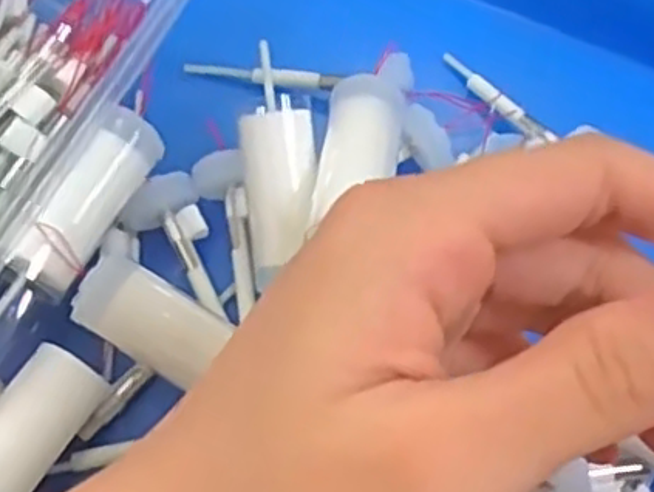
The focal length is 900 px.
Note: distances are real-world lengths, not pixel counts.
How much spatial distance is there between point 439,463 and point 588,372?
25 mm

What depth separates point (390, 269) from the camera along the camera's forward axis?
13.8 cm

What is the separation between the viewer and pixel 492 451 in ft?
0.41

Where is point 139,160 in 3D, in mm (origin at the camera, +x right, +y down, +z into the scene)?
(-50, -23, 242)

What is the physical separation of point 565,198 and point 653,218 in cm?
1.8

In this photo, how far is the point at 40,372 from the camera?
22.6 centimetres

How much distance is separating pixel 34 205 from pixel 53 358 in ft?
0.13

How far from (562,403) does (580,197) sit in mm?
40

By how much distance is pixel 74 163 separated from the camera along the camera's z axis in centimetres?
22.9

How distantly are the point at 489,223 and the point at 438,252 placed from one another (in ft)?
0.04

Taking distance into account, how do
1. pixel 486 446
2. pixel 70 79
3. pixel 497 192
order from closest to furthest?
pixel 486 446
pixel 497 192
pixel 70 79

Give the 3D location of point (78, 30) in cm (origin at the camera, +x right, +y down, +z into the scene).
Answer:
(-7.0, -6.1, 25.8)

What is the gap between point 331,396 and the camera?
0.434ft

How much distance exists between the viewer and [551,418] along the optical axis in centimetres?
12.7

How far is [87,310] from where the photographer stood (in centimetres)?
22.2

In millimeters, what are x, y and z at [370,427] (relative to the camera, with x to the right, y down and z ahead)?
(6, 26, 129)

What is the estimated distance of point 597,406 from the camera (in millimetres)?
127

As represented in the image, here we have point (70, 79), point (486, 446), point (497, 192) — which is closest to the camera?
point (486, 446)

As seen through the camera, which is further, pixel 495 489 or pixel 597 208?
pixel 597 208

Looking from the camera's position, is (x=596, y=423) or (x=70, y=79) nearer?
(x=596, y=423)

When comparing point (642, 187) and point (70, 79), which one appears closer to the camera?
point (642, 187)

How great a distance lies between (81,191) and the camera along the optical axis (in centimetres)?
23.0

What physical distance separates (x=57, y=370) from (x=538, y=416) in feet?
0.46
